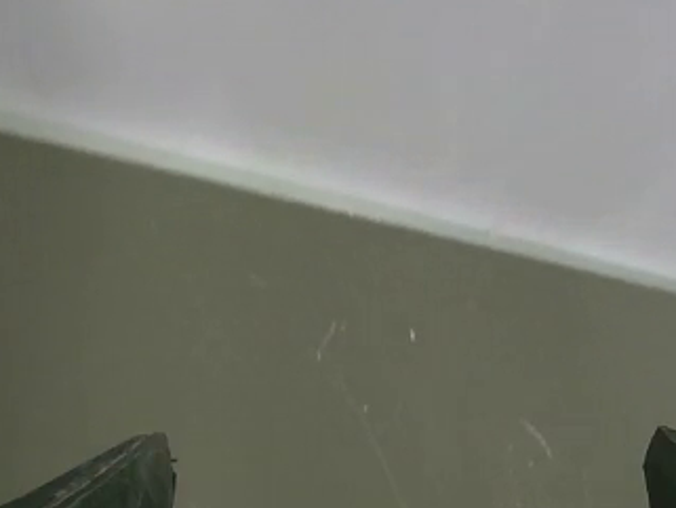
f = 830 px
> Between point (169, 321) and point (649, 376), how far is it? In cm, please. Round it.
About 46cm.
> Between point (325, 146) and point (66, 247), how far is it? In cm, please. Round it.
About 23cm.
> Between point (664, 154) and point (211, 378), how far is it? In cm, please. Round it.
About 46cm.
